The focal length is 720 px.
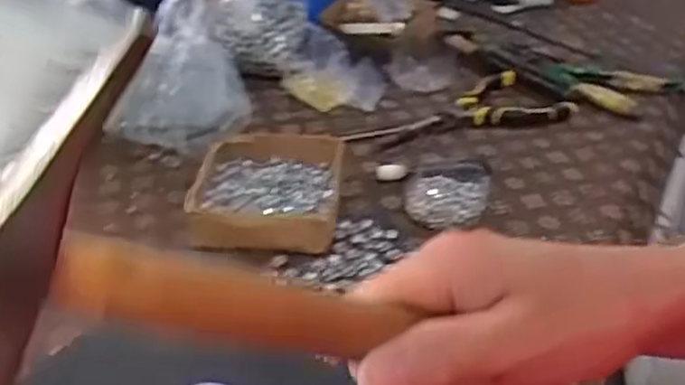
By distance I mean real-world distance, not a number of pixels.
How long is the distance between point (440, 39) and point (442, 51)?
0.026 m

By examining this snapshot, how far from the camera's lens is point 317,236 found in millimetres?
607

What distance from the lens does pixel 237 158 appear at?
0.694 meters

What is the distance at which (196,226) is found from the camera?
0.613 meters

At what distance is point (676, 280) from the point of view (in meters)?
0.296

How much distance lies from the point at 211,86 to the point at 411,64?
0.295m

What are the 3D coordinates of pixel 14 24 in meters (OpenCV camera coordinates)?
(-0.364, -0.186, 0.795)

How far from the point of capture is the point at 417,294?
0.270 metres

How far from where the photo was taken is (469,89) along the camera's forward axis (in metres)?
0.856

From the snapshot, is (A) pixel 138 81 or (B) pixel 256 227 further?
(A) pixel 138 81

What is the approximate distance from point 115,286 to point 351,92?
0.667 meters

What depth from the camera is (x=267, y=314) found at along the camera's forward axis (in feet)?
0.761

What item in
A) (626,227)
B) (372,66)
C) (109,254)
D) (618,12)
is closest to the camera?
(109,254)

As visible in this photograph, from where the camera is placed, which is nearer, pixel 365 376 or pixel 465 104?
pixel 365 376

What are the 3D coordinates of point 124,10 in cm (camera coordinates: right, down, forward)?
(-26.9, -22.4, 88.2)

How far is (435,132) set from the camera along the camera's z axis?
78.6 cm

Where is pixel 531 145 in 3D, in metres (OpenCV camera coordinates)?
(0.202, -0.050, 0.763)

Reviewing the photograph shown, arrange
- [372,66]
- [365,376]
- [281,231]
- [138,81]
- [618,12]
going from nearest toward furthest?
[365,376] → [281,231] → [138,81] → [372,66] → [618,12]

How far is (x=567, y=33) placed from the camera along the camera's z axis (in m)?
1.055

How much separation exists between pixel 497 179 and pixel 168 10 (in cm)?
40.1

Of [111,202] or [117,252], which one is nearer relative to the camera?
[117,252]

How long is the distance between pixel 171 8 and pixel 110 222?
0.264 metres

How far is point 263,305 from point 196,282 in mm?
24
